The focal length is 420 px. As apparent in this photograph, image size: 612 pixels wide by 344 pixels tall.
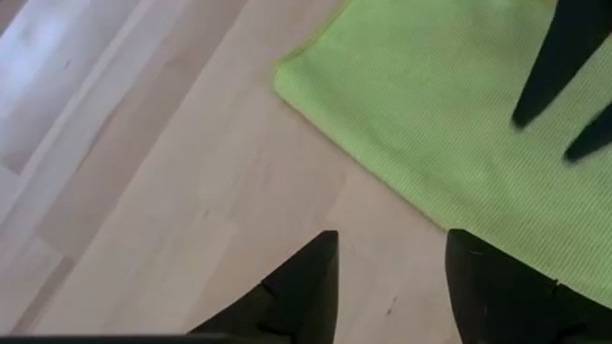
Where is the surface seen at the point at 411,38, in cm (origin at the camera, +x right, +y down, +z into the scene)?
(7.0, -8.9, 27.6)

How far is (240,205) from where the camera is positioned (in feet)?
0.921

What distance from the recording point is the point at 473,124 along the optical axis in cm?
24.6

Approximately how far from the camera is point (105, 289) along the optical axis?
295 mm

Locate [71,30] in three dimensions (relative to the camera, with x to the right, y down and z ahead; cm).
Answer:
(-19.9, -12.1, 38.4)

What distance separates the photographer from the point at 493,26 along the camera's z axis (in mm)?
260

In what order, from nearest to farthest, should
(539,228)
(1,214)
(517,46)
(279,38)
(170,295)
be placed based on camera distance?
1. (539,228)
2. (517,46)
3. (170,295)
4. (279,38)
5. (1,214)

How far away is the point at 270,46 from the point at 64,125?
0.178 m

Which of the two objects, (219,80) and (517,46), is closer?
(517,46)

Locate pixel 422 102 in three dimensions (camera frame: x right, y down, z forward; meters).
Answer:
(0.073, -0.044, 0.261)

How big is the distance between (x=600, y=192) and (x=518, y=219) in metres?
0.046

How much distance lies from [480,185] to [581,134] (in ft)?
0.285

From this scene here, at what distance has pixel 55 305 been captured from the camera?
0.998ft

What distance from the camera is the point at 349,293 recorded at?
0.790 ft

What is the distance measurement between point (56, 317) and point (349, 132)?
0.234m

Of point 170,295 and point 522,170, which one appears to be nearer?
point 522,170

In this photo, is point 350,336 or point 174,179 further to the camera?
point 174,179

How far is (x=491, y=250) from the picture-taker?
0.287 feet

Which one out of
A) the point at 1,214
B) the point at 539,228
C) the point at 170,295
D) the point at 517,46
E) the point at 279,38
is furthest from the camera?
the point at 1,214

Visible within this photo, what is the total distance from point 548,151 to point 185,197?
0.231 meters

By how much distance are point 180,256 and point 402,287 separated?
145 mm

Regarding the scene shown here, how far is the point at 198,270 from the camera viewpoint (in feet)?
0.908

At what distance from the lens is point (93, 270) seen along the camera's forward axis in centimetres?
30.3
